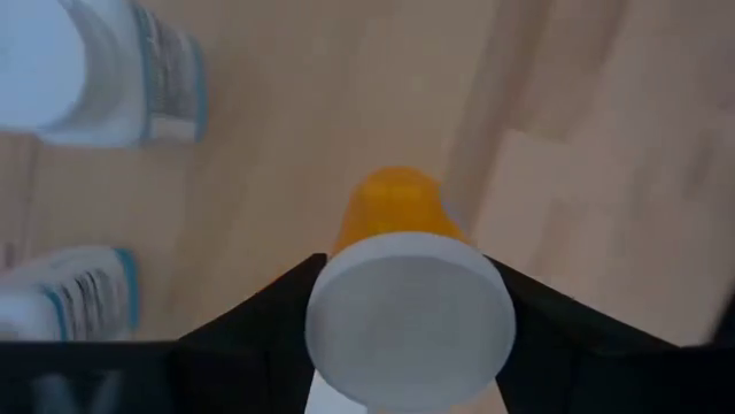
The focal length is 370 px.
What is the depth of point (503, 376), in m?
0.084
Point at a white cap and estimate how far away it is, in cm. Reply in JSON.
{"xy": [411, 315], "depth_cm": 7.5}
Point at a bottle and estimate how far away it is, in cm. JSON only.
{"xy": [103, 87], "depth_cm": 10.8}
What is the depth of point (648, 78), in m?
0.232
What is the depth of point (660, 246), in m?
0.260
